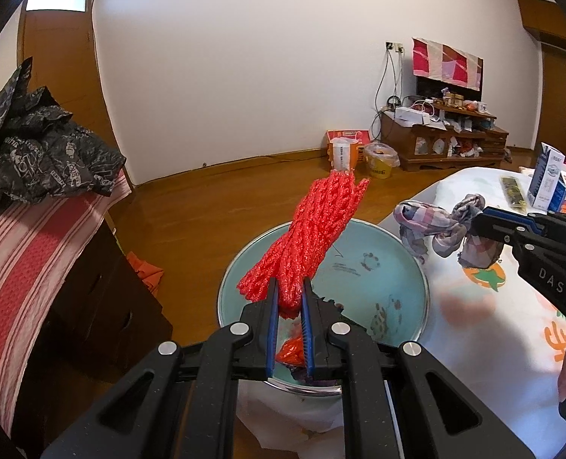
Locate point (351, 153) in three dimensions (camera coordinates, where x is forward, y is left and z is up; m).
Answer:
(1.559, -0.492, 0.546)

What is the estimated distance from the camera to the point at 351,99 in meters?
1.678

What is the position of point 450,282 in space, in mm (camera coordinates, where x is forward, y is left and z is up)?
(186, -169, -54)

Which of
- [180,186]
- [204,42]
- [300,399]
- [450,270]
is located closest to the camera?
[450,270]

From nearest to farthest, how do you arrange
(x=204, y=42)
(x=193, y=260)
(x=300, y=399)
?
(x=300, y=399) < (x=193, y=260) < (x=204, y=42)

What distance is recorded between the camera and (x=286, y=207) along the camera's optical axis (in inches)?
56.73

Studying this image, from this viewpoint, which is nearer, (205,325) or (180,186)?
(205,325)

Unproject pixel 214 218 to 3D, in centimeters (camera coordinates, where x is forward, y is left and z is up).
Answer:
(144.1, 43.3, 7.0)

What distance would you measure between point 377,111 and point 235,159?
52.68 inches

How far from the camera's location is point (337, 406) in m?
0.274

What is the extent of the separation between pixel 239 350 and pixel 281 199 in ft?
4.834

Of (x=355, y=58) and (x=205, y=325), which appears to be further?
(x=355, y=58)

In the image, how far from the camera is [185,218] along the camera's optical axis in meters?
1.479

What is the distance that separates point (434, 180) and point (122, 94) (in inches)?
104.54

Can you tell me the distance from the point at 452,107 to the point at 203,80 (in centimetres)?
199.4

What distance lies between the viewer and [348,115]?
1.770m

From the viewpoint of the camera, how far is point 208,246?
4.054ft

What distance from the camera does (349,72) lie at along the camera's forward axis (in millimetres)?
1525

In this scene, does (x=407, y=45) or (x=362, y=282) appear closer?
(x=362, y=282)

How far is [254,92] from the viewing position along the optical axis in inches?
62.93

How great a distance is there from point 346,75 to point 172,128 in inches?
59.41

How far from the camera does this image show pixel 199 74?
4.722 ft

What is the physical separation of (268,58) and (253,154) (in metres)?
0.845
